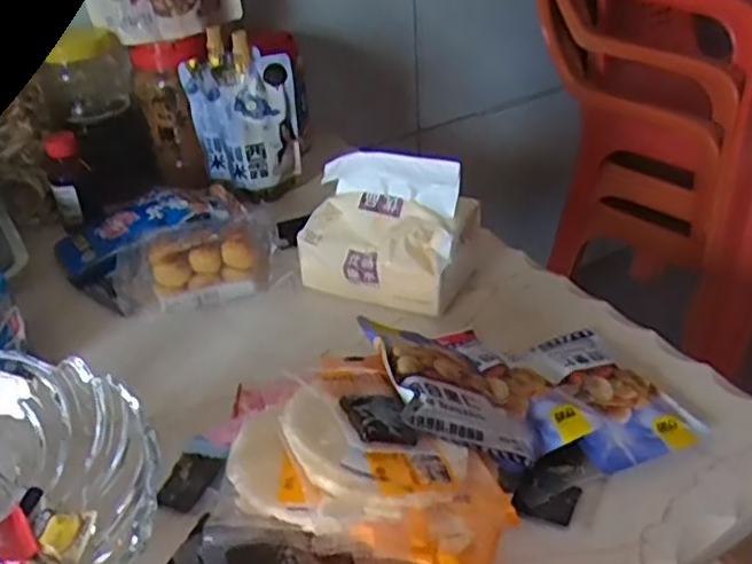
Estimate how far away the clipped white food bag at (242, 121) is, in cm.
76.2
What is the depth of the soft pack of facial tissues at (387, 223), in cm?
61.9
